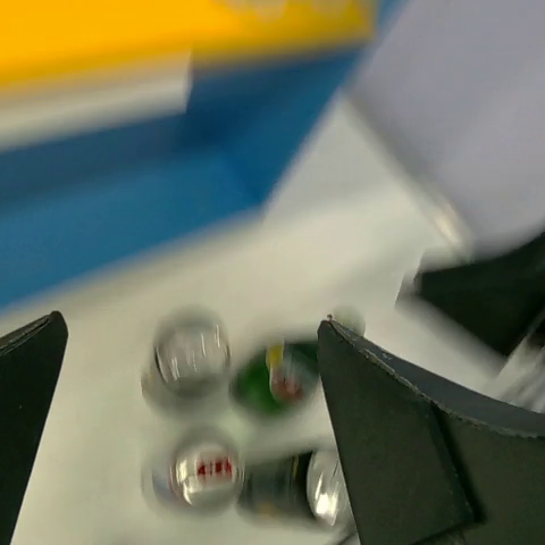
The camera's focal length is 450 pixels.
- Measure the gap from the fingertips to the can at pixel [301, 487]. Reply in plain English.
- roughly 21.9 centimeters
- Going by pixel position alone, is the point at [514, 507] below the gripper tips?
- yes
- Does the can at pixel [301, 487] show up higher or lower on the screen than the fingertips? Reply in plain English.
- In the frame, the can at pixel [301, 487] appears lower than the fingertips.
